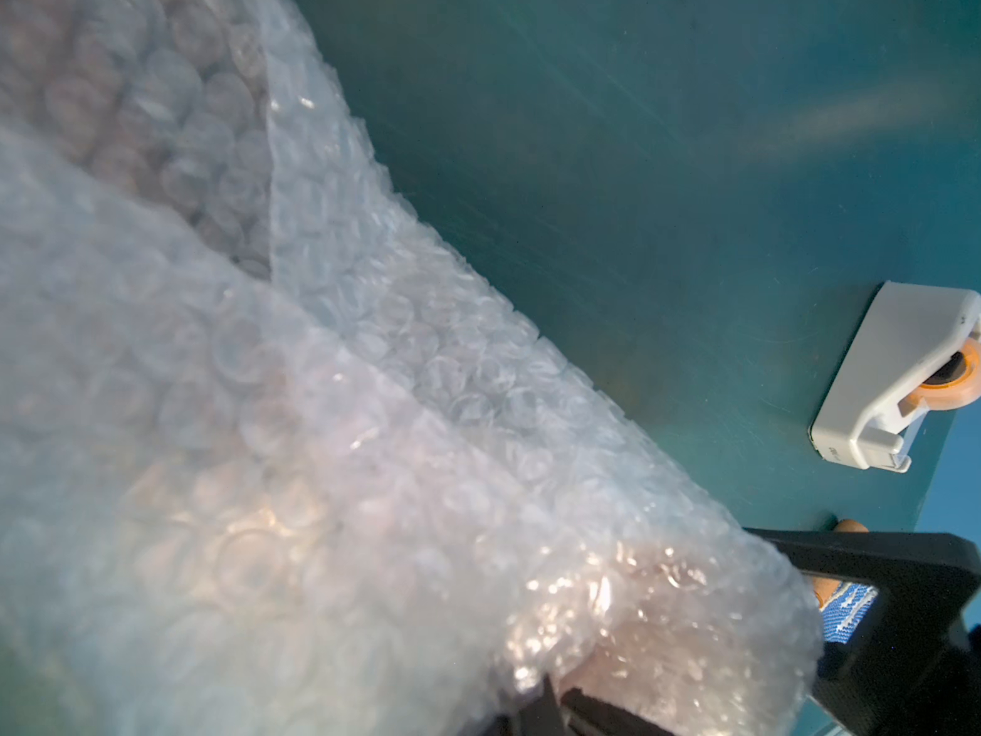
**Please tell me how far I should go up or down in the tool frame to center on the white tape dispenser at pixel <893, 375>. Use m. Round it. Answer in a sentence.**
The up/down move of the end effector in its own frame that lines it up with the white tape dispenser at pixel <893, 375> is 0.03 m down.

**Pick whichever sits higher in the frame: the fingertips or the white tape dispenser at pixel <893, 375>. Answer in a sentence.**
In the frame, the white tape dispenser at pixel <893, 375> appears higher than the fingertips.

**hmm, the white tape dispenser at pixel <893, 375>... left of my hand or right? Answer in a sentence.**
In this image, the white tape dispenser at pixel <893, 375> sits on the gripper's right.

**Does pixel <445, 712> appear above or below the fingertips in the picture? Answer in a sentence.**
In the picture, pixel <445, 712> is below the fingertips.

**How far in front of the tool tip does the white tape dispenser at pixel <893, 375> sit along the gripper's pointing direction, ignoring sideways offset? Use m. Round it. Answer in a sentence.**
For the fingertips to be even with the white tape dispenser at pixel <893, 375>, the arm must advance 0.17 m.

